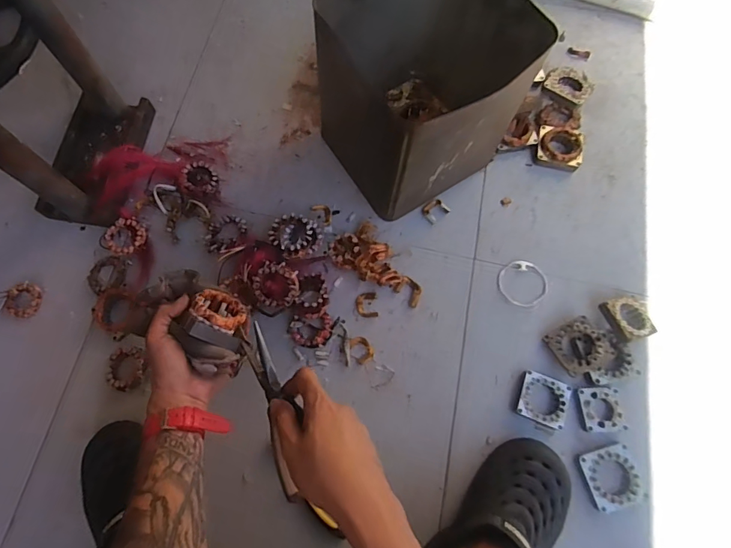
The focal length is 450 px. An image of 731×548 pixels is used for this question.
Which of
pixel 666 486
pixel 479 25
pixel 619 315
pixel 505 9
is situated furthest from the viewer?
pixel 666 486

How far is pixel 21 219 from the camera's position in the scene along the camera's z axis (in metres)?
0.725

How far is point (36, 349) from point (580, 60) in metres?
1.148

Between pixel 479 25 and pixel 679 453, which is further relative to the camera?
pixel 679 453

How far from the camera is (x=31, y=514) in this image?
0.632 meters

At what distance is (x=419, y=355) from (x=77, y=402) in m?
0.540

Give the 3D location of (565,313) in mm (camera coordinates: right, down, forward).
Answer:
(308, 57, 753)

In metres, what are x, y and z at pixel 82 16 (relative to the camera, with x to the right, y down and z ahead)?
(-0.616, -0.562, 0.862)

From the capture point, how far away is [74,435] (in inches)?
25.87

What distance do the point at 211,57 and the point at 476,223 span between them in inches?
24.41

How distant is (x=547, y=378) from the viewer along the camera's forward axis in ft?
2.377

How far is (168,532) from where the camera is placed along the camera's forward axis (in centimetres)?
36.8

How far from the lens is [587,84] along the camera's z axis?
85.6 cm

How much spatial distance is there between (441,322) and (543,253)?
21.7 centimetres

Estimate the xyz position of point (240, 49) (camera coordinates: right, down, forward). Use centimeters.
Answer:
(-26.0, -46.6, 86.2)

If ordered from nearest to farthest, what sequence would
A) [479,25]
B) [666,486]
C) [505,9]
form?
[505,9], [479,25], [666,486]

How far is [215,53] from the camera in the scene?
2.804 ft

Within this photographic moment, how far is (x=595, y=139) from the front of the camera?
862 mm

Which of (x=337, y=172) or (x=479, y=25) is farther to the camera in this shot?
(x=337, y=172)

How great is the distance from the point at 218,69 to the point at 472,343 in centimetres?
70.7

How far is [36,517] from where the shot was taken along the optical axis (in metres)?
0.630

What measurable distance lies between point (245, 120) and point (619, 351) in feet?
2.437

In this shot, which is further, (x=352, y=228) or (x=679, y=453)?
(x=679, y=453)
